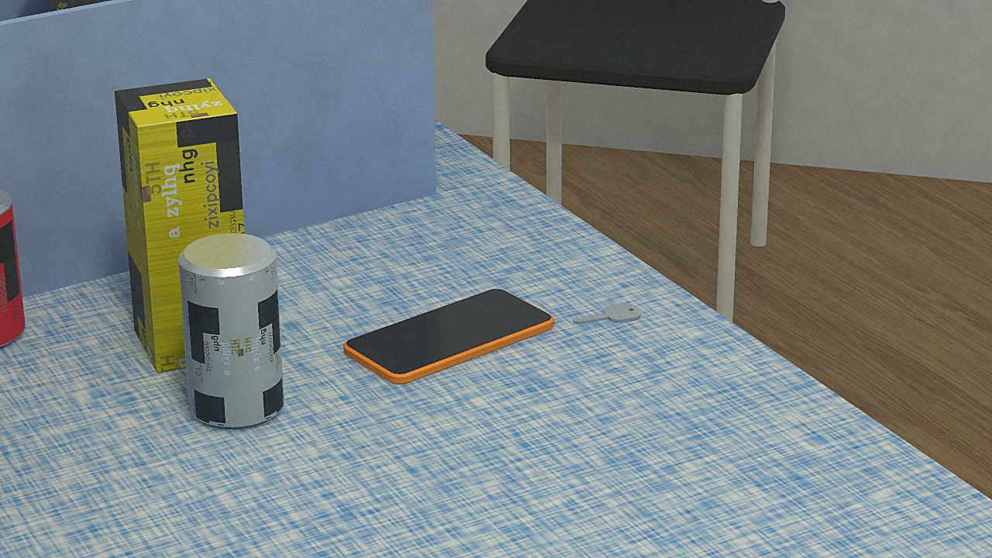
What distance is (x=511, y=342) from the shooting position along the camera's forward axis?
1.673 metres

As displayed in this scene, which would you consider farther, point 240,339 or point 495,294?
point 495,294

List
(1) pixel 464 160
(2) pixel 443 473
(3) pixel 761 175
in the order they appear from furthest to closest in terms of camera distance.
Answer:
(3) pixel 761 175 > (1) pixel 464 160 > (2) pixel 443 473

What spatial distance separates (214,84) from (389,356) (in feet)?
0.761

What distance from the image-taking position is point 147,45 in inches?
68.18

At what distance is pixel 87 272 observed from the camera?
1.776 metres

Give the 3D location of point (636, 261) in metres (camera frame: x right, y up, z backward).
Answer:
(0.112, 0.014, -1.806)

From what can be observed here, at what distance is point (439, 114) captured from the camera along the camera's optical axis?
180.67 inches

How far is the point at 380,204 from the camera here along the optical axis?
190.3 centimetres

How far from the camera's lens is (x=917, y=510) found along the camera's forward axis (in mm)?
1461

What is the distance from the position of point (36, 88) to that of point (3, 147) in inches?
1.99

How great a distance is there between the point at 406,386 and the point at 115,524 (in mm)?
257

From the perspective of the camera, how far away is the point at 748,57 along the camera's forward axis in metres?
3.648

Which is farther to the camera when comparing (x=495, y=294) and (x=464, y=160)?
(x=464, y=160)

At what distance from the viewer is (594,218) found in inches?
165.86

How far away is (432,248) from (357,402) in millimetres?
263

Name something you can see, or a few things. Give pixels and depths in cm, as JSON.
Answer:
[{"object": "can", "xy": [232, 330], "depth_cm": 152.6}, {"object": "box", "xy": [173, 197], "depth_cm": 158.6}]

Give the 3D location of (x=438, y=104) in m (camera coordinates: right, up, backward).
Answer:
(-0.116, 0.352, -4.580)
